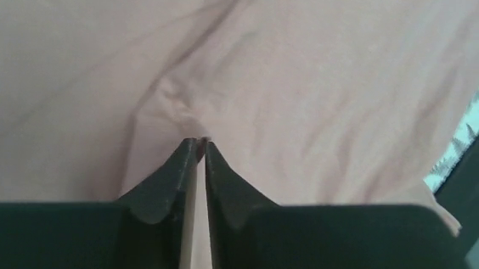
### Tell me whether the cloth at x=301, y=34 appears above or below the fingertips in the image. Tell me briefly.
The cloth at x=301, y=34 appears above the fingertips in the image.

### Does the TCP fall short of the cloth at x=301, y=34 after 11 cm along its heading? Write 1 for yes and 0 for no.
0

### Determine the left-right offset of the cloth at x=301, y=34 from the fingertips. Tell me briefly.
It comes to 6.1 cm right.

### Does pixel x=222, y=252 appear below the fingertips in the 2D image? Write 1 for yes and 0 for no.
1.

